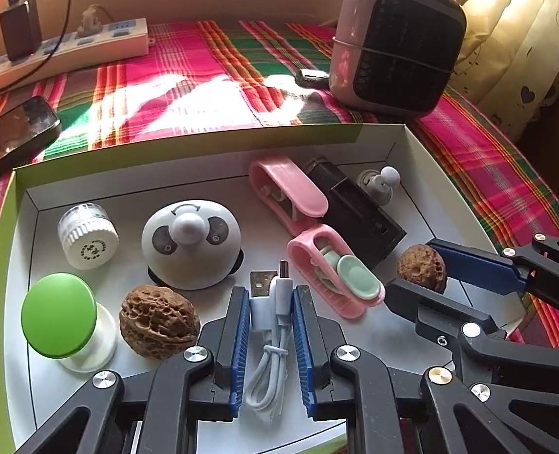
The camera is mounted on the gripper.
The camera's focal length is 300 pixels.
The depth of the panda gadget at x=190, y=242 is 12 centimetres.
The camera is separated from the walnut at x=159, y=322 by 10 centimetres.
In this image, the depth of the surface at x=491, y=70 is roughly 50 centimetres.
The green-capped bottle at x=60, y=322 lies at roughly 8 centimetres from the camera.
